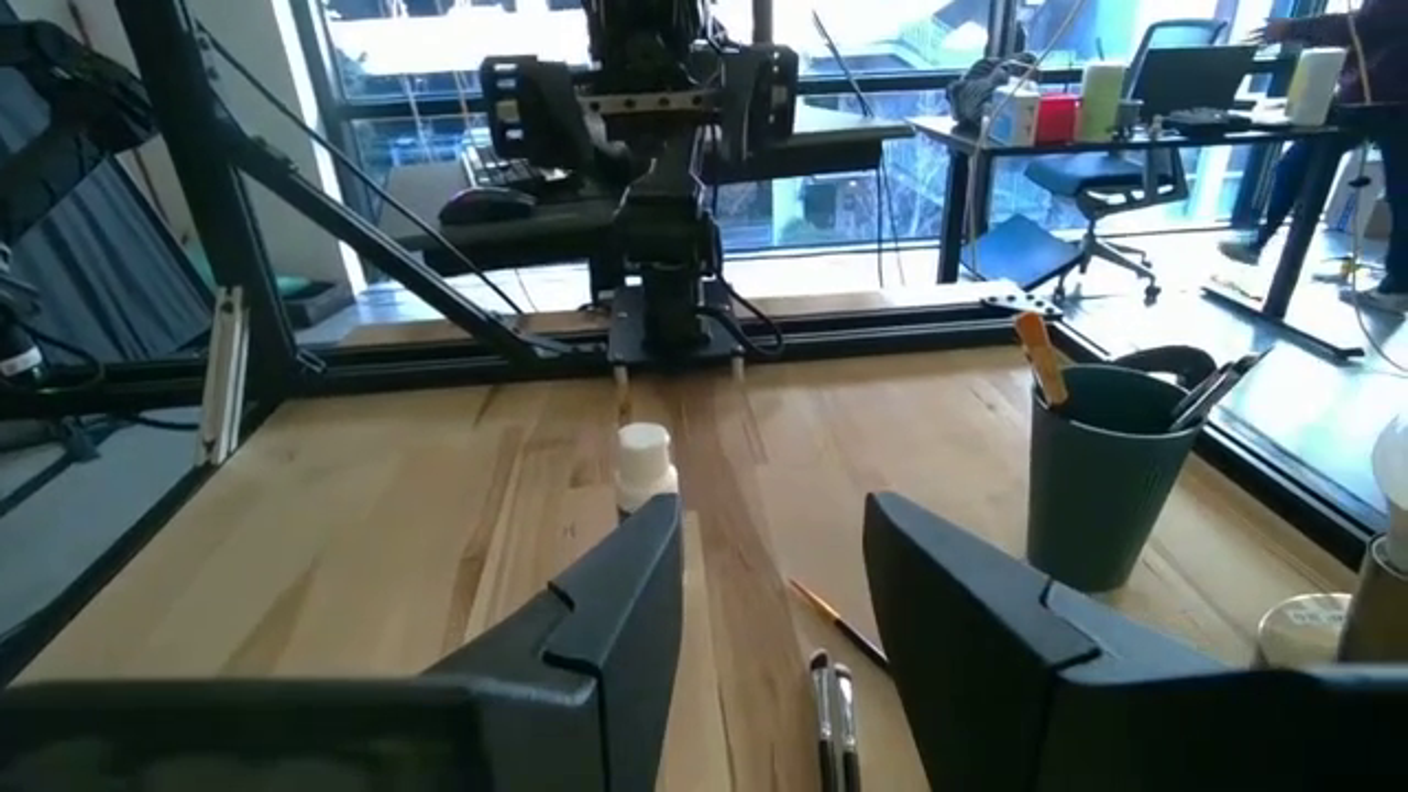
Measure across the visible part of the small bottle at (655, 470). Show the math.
Actual span ~ 3.1 cm
Edge pixels: (617, 470), (676, 470)
Span in the image = 676 - 617 = 59 px
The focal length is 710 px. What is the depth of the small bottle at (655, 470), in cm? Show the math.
Depth = focal length * actual span / span in the image = 710 * 3.1 / 59 = 37.3 cm
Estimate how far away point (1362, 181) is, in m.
3.23
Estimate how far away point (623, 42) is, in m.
0.41
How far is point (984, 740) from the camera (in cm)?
6.9
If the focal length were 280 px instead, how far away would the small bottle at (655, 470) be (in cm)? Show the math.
Depth = focal length * actual span / span in the image = 280 * 3.1 / 59 = 14.7 cm
